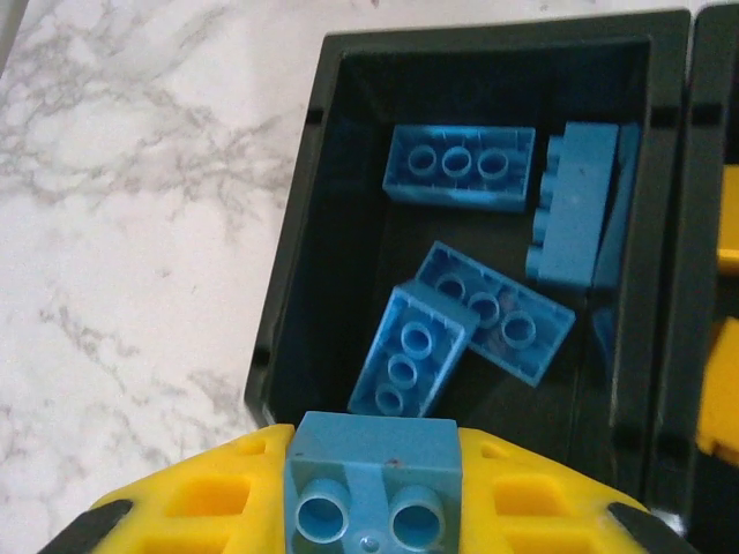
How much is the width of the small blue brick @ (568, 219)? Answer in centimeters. 2.4 cm
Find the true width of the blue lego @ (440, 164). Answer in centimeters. 3.5 cm
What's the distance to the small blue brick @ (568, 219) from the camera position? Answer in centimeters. 17.4 cm
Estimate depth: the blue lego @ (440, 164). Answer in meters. 0.209 m
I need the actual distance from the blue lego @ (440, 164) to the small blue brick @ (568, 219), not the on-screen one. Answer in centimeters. 6.4 cm
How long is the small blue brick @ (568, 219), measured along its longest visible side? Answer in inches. 2.6 in
